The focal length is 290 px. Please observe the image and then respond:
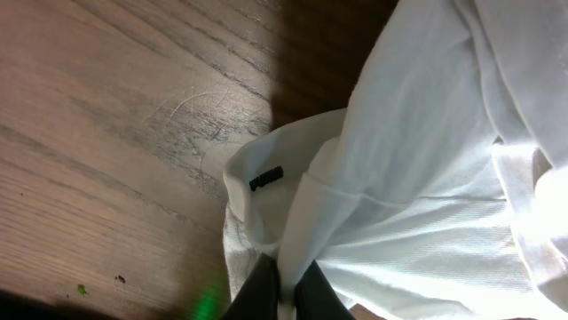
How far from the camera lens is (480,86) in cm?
11.4

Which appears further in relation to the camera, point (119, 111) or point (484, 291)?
point (484, 291)

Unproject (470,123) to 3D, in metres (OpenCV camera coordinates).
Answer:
(0.078, -0.016, 0.120)

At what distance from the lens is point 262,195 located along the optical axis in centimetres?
13.1

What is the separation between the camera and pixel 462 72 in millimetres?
112

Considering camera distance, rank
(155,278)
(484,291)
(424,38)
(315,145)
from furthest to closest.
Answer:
(155,278) > (484,291) > (315,145) > (424,38)

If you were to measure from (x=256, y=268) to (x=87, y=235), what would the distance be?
5.57 inches

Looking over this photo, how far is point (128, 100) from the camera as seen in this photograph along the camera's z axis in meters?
0.125

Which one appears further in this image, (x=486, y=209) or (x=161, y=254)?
(x=161, y=254)

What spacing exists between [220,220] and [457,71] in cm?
12.9

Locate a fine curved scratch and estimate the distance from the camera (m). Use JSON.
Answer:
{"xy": [191, 98], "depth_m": 0.123}

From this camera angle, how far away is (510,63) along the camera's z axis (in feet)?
0.357

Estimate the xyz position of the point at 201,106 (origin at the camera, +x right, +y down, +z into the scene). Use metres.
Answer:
(-0.036, -0.023, 0.124)

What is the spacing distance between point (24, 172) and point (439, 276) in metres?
0.223

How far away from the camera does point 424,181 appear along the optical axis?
129 mm

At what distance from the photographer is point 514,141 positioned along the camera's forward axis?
12.3 centimetres

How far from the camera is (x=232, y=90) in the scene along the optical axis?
0.120 meters
